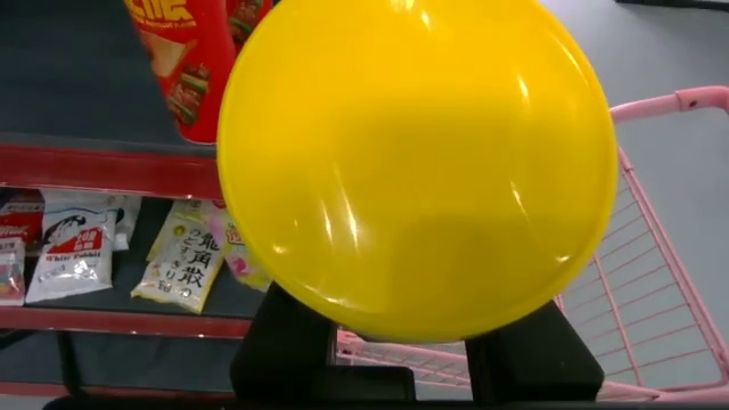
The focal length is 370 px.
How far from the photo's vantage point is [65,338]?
0.989 meters

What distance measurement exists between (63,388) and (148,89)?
3.188 feet

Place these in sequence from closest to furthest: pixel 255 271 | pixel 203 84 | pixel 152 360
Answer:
pixel 203 84 < pixel 255 271 < pixel 152 360

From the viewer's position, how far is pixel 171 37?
24.5cm

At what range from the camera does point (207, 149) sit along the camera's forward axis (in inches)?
12.71

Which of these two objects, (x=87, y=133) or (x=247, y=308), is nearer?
(x=87, y=133)

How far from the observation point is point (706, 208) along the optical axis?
63.84 inches

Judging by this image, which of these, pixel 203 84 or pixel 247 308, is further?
pixel 247 308

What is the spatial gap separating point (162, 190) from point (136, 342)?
35.08 inches

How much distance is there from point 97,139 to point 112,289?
47.1 centimetres

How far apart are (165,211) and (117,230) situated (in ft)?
0.314

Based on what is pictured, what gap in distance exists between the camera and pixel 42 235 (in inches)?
27.17

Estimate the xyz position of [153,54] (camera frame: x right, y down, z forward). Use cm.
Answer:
(-14.8, -10.7, 26.0)

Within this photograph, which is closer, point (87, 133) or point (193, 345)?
point (87, 133)

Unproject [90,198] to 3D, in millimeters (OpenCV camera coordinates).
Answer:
(-535, -15, 723)

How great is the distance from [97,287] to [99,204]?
163 mm

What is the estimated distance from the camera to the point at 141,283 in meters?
0.666

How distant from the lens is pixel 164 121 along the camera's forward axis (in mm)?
341

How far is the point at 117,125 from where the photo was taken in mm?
331

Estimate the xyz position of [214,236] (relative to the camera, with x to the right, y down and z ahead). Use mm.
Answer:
(-251, 51, 625)

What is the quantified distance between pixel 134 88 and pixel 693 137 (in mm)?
2378

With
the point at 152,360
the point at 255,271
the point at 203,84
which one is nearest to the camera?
the point at 203,84

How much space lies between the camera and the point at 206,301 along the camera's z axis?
0.675m
